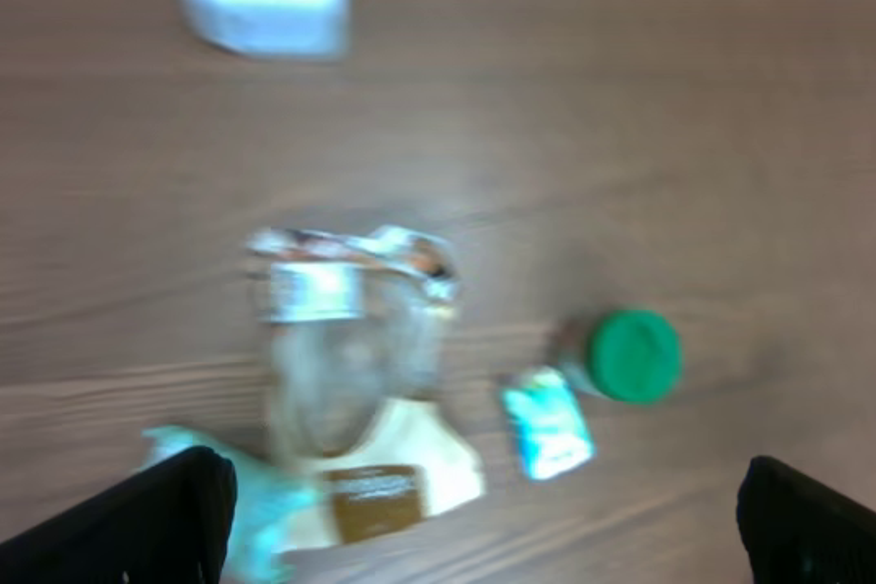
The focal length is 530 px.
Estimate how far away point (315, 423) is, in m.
0.375
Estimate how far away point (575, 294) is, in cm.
44.9
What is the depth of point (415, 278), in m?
0.372
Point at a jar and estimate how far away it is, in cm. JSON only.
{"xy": [619, 348], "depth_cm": 36.4}
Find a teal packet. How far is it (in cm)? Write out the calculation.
Location: (557, 447)
Endpoints: (517, 434), (578, 409)
Span in the image = √((578 − 517)² + (434 − 409)²) = 66 px
Actual span ≈ 5.1 cm
Depth = focal length × actual span / span in the image = 530 × 5.1 / 66 = 41.0 cm
